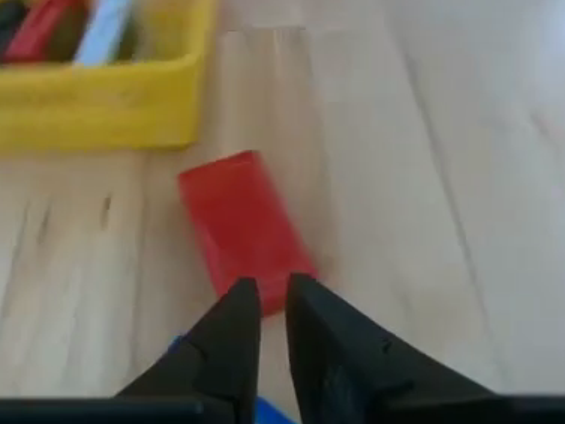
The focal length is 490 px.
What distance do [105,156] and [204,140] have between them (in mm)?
46

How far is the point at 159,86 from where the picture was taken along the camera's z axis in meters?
0.17

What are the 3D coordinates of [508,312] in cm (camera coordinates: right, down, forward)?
(7.5, 3.4, 17.1)

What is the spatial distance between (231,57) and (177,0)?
0.138 feet

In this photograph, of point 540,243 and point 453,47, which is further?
point 453,47

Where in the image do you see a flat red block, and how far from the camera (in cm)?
(240, 226), 17.4 cm

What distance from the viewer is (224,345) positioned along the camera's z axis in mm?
71

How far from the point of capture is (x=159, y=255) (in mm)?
187

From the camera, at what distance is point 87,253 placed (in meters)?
0.19

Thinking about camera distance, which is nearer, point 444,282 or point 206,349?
point 206,349

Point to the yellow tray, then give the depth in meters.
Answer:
(18, 92), 0.168 meters

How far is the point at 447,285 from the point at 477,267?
1.3 cm

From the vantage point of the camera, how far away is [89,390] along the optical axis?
16.0 centimetres

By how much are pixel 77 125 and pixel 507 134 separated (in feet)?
0.58

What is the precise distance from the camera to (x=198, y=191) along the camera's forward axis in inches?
7.16

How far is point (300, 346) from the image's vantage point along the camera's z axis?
90mm

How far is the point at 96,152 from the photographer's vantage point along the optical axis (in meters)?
0.22

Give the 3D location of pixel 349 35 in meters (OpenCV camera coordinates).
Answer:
(0.033, -0.090, 0.250)

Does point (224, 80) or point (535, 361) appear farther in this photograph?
point (224, 80)
